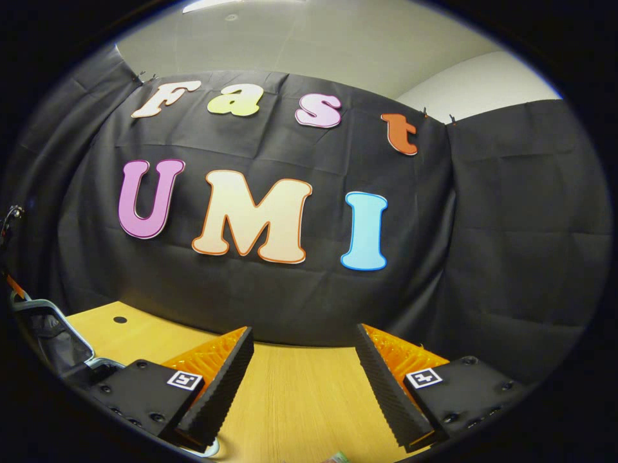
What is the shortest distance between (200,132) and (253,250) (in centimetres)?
53.5

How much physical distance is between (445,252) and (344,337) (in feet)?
1.976

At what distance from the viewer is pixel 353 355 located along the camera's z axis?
1.854 feet

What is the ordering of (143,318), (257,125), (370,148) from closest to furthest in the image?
(143,318) < (257,125) < (370,148)

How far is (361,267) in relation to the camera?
662mm

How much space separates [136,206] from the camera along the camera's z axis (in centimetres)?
49.7

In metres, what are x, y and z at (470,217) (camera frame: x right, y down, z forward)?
(0.721, -0.080, 0.712)

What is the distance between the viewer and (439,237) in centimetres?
77.1

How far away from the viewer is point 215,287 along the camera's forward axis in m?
0.562

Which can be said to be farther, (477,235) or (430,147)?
(430,147)

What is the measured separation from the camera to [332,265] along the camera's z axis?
2.118 ft

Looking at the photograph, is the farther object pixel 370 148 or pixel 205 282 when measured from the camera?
pixel 370 148

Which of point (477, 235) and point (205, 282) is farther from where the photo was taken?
point (477, 235)

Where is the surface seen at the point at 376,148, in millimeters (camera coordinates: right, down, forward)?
(272, -383, 738)

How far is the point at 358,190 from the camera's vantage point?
0.700 metres

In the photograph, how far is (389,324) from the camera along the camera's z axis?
2.294 ft

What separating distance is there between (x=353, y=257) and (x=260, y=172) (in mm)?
441

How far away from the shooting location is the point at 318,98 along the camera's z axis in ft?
2.392

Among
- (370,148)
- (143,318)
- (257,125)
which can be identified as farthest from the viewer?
(370,148)

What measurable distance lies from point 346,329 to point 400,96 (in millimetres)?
2651

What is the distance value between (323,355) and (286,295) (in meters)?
0.264

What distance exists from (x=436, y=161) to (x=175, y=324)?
4.381ft

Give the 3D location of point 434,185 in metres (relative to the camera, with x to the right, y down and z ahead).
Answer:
(0.560, -0.237, 0.779)
